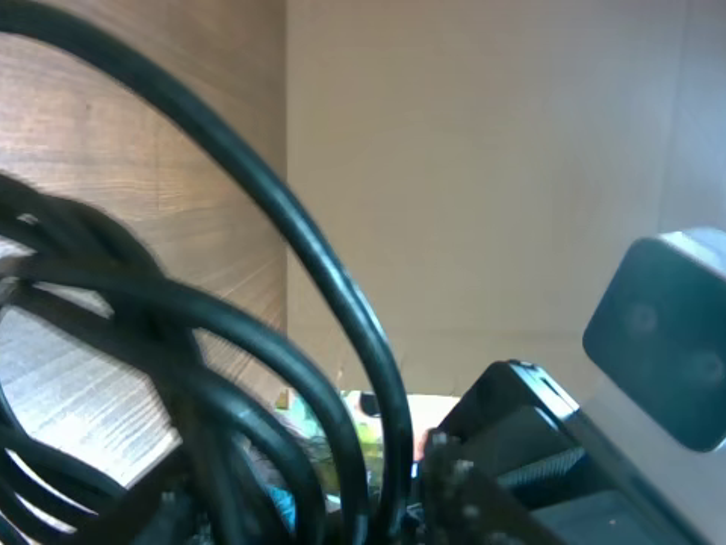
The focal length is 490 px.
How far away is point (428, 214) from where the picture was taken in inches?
35.01

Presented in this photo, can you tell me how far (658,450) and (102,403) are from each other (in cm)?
38.0

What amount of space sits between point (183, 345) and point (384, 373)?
0.04 meters

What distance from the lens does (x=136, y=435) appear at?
1.419 ft

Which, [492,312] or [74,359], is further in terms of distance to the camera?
[492,312]

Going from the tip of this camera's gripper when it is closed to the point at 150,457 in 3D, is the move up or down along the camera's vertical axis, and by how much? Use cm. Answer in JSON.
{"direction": "down", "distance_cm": 14.6}

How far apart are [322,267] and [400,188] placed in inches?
32.24

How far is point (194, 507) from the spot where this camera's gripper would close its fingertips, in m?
0.03

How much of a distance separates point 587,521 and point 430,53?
83.6 cm

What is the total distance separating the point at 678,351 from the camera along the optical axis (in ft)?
0.42

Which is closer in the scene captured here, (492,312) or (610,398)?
(610,398)

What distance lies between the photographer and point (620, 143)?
33.17 inches

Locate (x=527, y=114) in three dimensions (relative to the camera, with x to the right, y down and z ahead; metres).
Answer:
(0.274, -0.266, 0.844)

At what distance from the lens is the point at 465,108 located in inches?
33.44

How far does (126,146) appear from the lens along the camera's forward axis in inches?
15.47

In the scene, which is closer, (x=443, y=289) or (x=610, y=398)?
(x=610, y=398)

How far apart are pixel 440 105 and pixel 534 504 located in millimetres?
799

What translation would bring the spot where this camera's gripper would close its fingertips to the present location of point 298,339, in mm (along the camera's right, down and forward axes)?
(-120, 98, 863)

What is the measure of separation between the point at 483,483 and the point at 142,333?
59 mm

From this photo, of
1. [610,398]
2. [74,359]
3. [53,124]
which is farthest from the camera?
[74,359]

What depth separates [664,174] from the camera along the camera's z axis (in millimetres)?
847

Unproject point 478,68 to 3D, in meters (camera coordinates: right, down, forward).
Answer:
(0.192, -0.341, 0.835)

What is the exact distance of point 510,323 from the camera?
92.3 centimetres

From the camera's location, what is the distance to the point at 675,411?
13.1 cm

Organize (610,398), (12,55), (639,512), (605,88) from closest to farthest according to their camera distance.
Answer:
(639,512) < (610,398) < (12,55) < (605,88)

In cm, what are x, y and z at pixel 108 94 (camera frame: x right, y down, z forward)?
(-19.7, -13.7, 36.4)

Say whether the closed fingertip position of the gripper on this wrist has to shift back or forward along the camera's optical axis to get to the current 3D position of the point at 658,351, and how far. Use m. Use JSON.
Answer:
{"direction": "forward", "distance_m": 0.038}
